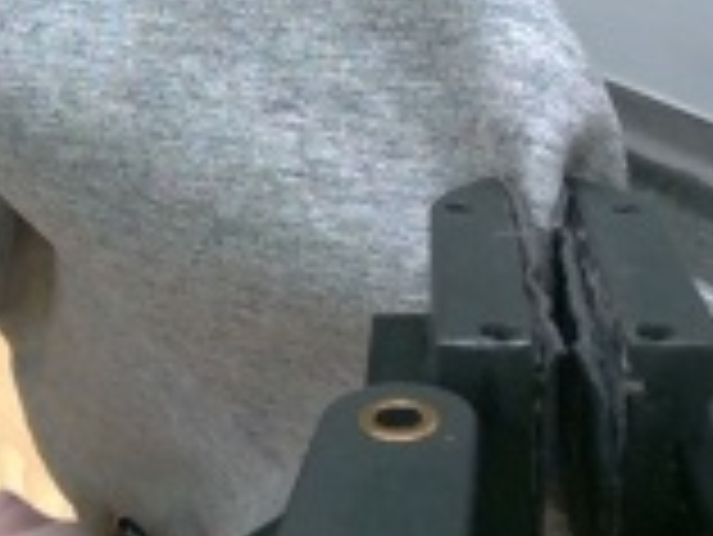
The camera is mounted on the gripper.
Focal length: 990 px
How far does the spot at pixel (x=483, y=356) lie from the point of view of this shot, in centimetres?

Maybe 7.7 cm.

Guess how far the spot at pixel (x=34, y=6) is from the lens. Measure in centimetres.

I'd estimate 14.3 cm.

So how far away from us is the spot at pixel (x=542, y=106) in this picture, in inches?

The depth is 4.3 in.

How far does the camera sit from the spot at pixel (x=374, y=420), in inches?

I'd say 2.8 in.

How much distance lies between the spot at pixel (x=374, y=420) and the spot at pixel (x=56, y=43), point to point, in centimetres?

The distance is about 9.3 cm.

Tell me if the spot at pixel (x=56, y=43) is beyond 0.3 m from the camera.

nope

